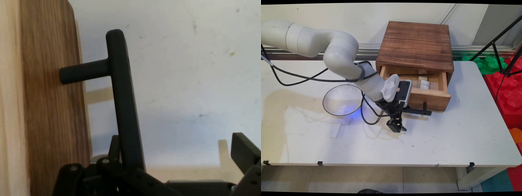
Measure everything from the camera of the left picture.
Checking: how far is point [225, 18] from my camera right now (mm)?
I'd say 254 mm.
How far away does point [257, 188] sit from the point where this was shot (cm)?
9.8 cm from the camera.
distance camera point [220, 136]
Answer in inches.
It's 9.0 in away.
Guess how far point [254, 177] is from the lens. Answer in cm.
Roughly 10.5 cm.
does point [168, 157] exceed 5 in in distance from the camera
Yes
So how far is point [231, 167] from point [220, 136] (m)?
Just about 0.028 m.
